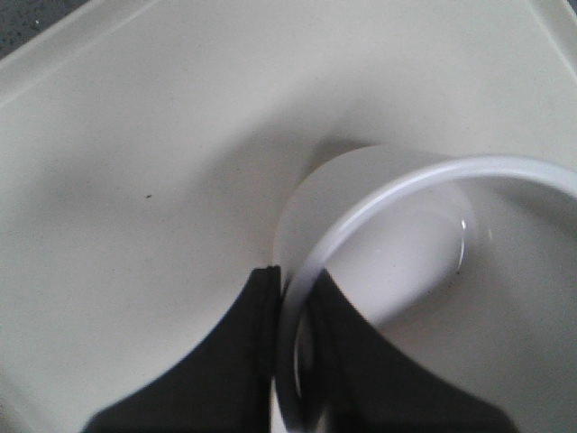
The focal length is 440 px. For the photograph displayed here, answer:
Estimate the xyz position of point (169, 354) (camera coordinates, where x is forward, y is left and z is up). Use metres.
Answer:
(0.184, 0.050, -0.065)

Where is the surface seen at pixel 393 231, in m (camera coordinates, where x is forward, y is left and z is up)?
(0.183, -0.043, -0.014)

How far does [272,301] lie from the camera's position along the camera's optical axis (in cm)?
10.0

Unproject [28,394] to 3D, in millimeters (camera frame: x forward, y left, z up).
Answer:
(174, 102, -77)

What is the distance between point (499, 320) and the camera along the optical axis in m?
0.162

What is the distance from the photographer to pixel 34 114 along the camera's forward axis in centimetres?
17.4

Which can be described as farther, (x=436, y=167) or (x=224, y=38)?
(x=224, y=38)

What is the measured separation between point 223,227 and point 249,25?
3.42 inches

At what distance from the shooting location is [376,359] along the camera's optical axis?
0.242 ft

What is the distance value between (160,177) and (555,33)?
0.652ft

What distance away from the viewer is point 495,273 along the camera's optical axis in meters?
0.169

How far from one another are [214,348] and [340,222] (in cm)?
3.8

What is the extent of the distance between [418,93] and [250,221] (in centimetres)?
9.7

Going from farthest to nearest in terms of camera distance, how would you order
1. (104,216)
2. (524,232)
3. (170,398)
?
(104,216)
(524,232)
(170,398)

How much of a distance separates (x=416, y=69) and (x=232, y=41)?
3.33 inches

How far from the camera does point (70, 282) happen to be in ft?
0.580

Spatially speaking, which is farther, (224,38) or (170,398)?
(224,38)

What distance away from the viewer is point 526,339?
0.153 metres

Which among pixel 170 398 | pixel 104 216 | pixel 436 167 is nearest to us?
pixel 170 398

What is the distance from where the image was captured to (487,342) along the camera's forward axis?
162mm

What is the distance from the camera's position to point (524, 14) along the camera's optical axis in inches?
8.43

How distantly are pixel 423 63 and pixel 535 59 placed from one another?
0.193 feet

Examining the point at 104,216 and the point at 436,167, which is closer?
the point at 436,167
